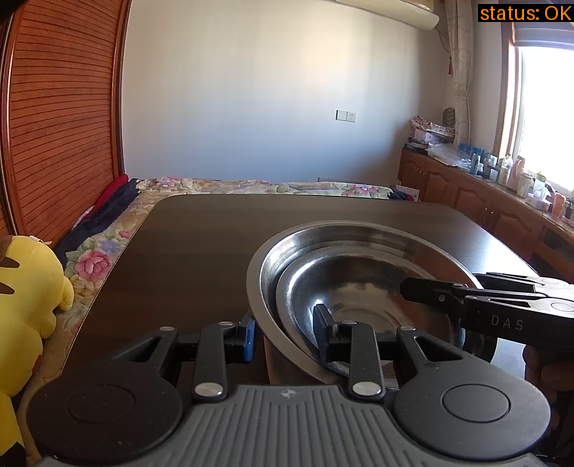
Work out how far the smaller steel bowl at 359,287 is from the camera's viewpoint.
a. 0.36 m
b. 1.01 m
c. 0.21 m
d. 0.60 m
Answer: c
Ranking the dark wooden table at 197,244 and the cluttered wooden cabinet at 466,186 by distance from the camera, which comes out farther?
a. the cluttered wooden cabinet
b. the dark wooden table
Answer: a
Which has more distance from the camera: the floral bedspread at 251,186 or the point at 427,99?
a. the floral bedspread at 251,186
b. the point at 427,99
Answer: b
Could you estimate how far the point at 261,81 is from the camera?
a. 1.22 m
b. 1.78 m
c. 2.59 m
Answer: b
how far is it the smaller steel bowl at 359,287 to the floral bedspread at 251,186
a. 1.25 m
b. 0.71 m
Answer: a
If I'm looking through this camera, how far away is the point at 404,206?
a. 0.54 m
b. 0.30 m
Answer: a
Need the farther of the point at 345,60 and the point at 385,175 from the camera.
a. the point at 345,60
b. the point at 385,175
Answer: b
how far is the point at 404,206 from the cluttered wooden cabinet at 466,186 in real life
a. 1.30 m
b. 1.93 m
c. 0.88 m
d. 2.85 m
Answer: a
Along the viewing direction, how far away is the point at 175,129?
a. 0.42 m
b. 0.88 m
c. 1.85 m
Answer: c
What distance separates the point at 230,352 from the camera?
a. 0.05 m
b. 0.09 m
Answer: b
